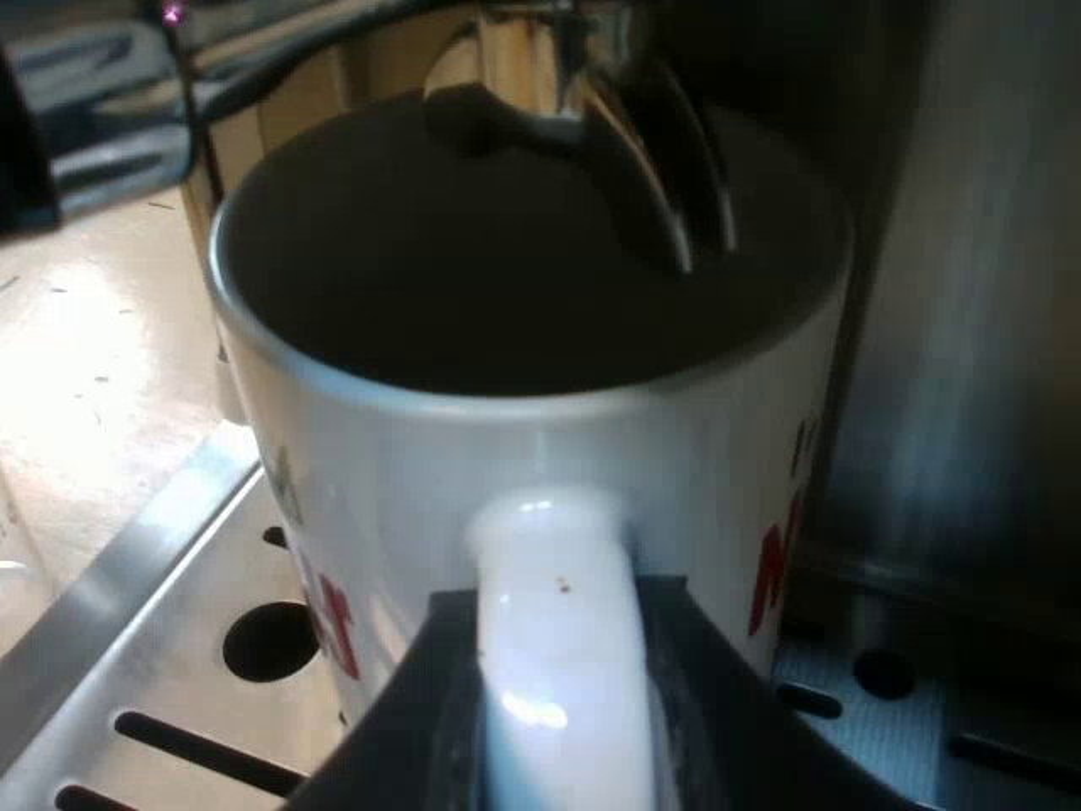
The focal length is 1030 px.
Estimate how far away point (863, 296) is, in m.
0.164
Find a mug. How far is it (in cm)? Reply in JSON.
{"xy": [537, 502], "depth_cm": 10.9}
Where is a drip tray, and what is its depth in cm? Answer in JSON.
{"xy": [166, 688], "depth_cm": 19.3}
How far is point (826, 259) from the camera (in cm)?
12.8
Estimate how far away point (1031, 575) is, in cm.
19.0
